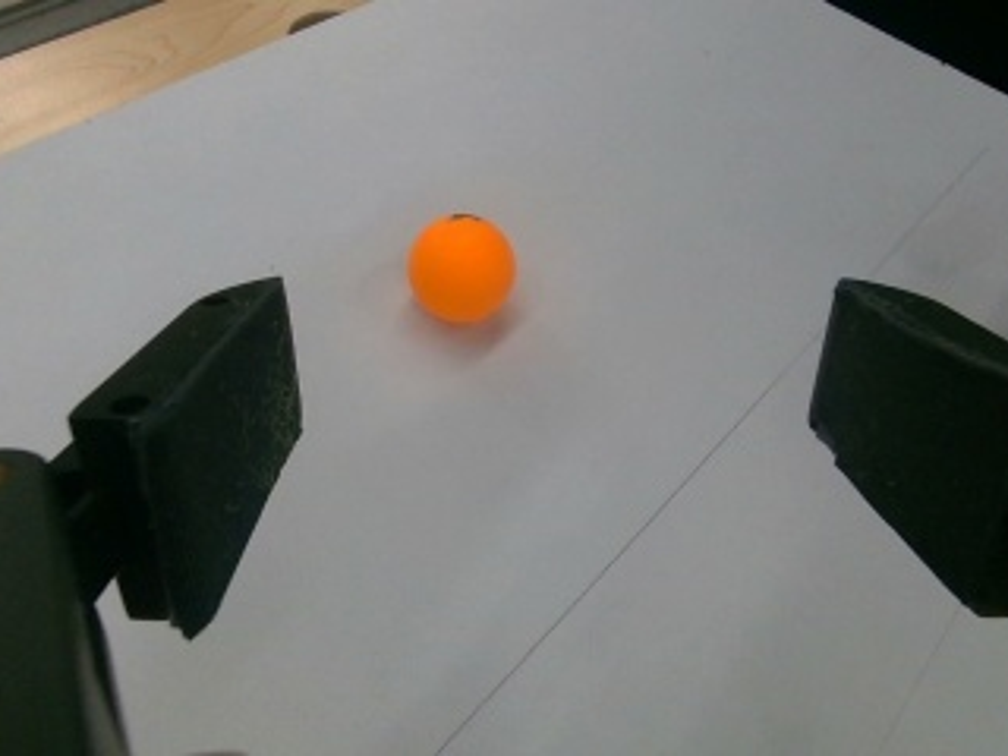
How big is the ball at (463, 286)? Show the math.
Actual size: about 4.1 cm
Opposite edges: (463, 215), (463, 329)
Size in the image = 329 - 215 = 114 px
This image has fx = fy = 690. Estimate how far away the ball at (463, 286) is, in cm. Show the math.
Depth = focal length * actual size / size in the image = 690 * 4.1 / 114 = 24.8 cm
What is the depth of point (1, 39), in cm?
140.6
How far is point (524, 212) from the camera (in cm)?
30.5
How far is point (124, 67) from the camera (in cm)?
36.8
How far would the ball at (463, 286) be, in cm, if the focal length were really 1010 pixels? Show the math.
Depth = focal length * actual size / size in the image = 1010 * 4.1 / 114 = 36.3 cm
